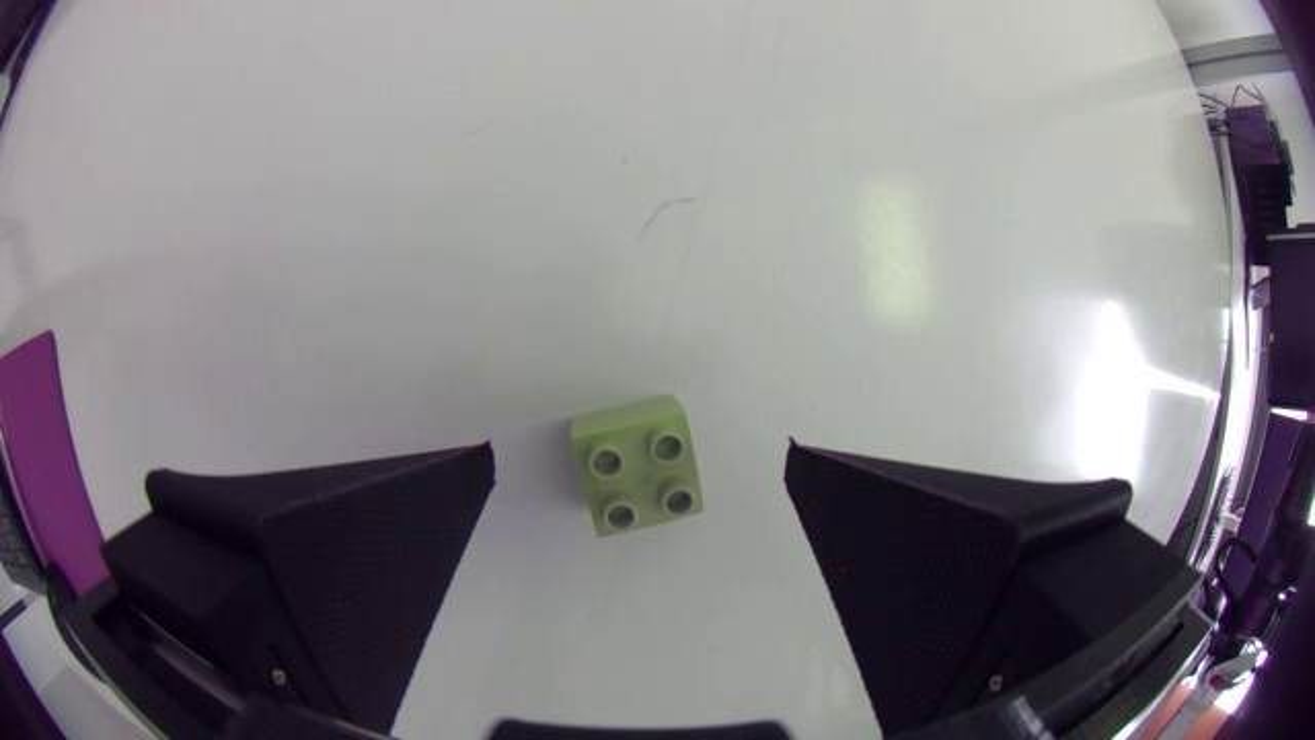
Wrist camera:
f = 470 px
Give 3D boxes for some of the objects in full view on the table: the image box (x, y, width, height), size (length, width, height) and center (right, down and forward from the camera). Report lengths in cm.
1. green toy brick: [569, 395, 134, 141]; [3.4, 3.1, 2.2]; [-0.6, 2.6, 13.0] cm

